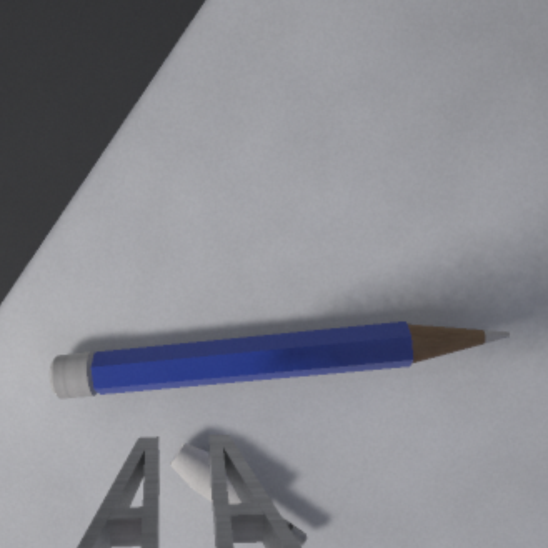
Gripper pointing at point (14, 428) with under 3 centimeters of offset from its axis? no
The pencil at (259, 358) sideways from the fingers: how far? right by 1.7 centimeters
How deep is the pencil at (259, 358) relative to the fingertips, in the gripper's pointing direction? 2.3 centimeters
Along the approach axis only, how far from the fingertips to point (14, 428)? 3.1 centimeters
